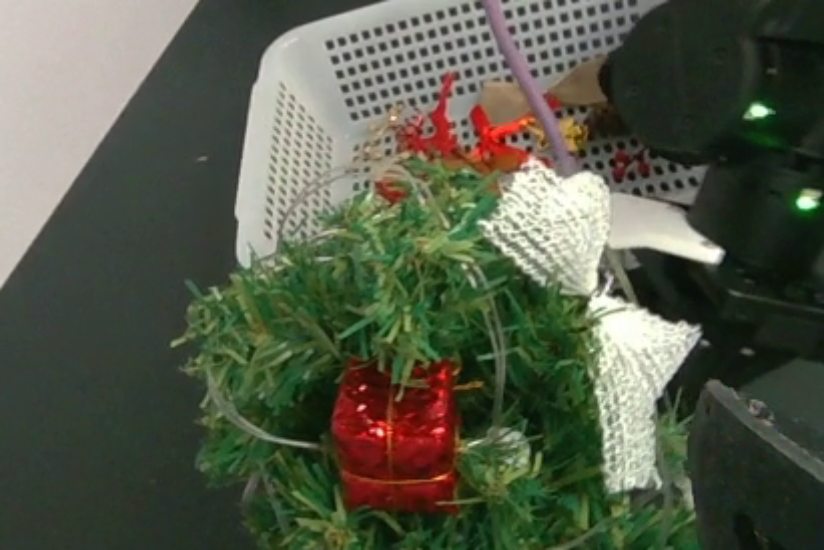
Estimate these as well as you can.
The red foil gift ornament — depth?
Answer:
0.230 metres.
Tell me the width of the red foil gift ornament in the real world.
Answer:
0.035 metres.
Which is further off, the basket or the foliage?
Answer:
The basket.
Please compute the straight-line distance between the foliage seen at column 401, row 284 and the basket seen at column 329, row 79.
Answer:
0.465 metres.
